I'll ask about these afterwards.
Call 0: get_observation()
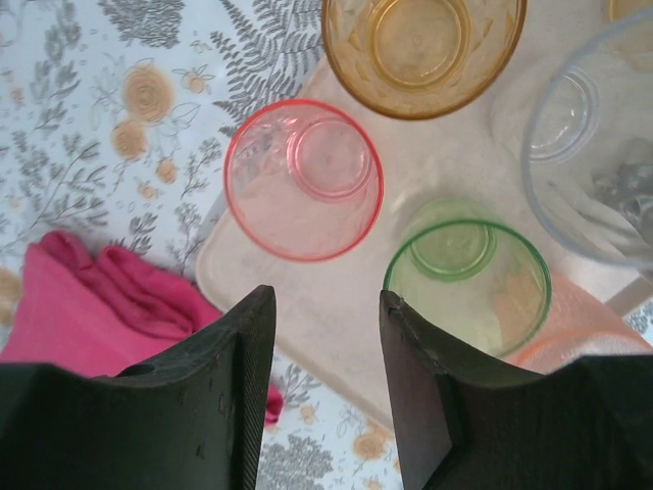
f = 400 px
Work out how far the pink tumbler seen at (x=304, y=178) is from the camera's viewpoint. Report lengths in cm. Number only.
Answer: 29.4
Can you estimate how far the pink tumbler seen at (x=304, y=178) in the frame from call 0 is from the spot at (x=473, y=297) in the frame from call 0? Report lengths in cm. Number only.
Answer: 15.4
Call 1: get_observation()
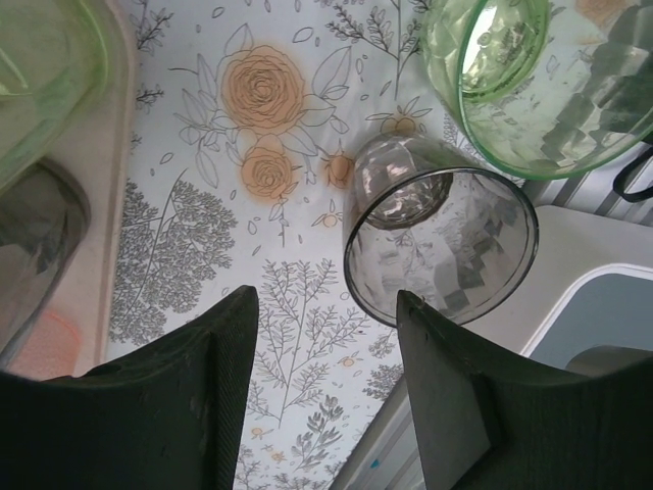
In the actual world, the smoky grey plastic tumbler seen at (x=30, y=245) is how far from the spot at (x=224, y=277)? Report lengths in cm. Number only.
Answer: 10.5
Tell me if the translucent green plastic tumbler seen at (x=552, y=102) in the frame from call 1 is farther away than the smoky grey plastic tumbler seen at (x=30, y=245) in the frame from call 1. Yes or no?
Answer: yes
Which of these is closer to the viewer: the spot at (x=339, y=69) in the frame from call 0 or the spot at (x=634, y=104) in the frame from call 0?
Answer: spot at (x=339, y=69) in the frame from call 0
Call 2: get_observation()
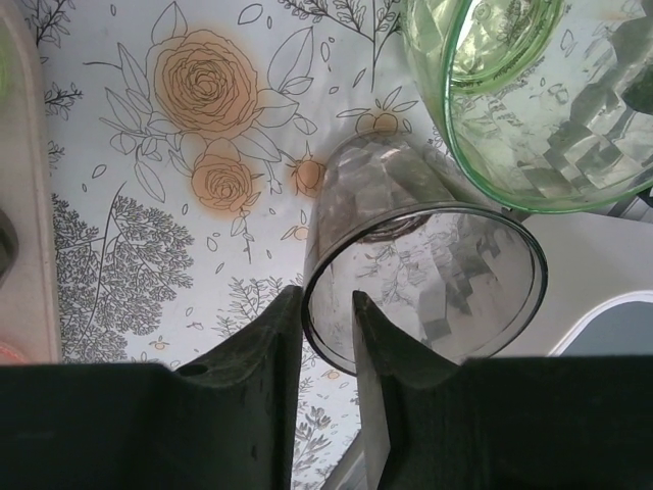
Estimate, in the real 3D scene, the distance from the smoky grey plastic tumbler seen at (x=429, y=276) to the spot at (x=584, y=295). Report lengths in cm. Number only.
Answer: 5.9
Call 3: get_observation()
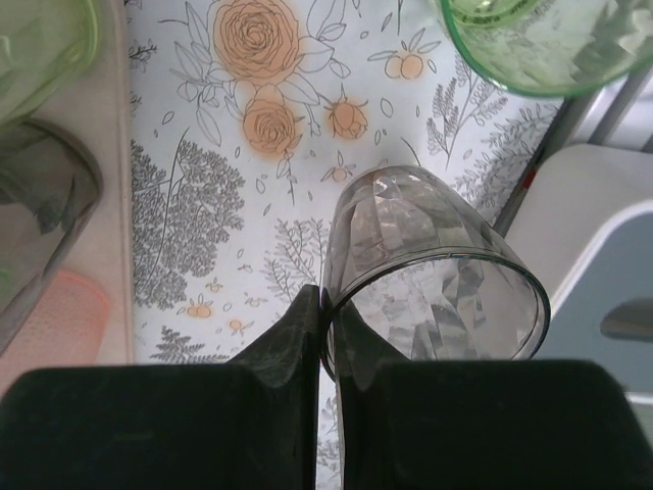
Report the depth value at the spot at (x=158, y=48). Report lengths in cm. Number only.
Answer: 18.0
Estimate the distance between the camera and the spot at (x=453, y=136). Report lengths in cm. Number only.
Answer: 20.3
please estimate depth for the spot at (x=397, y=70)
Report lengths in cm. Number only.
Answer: 18.5
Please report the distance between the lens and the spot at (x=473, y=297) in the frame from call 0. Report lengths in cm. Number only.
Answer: 30.0
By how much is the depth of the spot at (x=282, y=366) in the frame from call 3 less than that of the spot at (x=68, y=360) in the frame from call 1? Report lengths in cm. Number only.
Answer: 17.8
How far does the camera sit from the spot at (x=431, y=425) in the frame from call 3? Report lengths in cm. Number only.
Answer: 3.0
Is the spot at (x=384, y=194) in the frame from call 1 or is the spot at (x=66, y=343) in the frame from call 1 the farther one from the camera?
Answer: spot at (x=66, y=343) in the frame from call 1
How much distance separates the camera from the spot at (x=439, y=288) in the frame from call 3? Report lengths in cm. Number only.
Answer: 16.1
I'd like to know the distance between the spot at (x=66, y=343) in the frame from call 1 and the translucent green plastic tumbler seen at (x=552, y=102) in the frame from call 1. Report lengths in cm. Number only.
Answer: 30.4
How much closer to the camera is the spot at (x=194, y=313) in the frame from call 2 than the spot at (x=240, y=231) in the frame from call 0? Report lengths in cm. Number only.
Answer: 10.1
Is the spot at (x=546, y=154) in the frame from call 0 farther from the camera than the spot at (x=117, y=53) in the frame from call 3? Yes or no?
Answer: yes
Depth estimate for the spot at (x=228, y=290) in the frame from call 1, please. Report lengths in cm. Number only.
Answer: 24.8
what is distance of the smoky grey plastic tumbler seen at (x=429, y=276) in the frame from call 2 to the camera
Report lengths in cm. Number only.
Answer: 17.3
